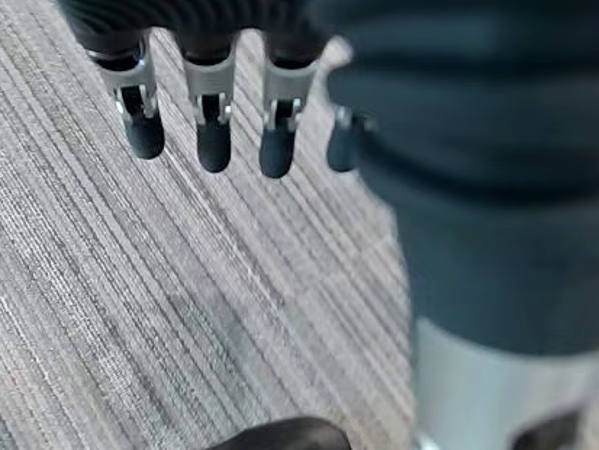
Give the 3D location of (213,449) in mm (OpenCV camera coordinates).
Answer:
(-66, 172, 340)

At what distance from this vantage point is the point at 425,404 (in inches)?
3.30

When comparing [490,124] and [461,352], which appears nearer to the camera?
[490,124]

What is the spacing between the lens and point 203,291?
1.278 ft

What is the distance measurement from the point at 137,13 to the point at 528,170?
0.226 ft

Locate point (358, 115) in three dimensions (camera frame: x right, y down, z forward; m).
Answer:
(0.008, -0.015, 0.063)

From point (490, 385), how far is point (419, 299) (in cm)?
2.0

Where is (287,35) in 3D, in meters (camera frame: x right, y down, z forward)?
(-0.003, -0.038, 0.093)

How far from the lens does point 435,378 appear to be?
0.078 meters

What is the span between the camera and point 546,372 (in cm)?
6.9

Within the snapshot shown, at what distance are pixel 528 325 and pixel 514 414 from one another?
0.080 ft

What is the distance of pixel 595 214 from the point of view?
5.1cm

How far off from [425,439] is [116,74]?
12.7cm

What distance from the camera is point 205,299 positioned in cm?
38.8

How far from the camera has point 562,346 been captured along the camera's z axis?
64 millimetres

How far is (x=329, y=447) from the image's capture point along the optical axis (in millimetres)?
360

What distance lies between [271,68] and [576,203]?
0.094 metres

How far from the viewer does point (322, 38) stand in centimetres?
9.7

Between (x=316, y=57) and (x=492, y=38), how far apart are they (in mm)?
77

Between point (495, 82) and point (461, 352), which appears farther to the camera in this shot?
point (461, 352)

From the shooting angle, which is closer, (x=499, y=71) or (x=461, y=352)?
(x=499, y=71)
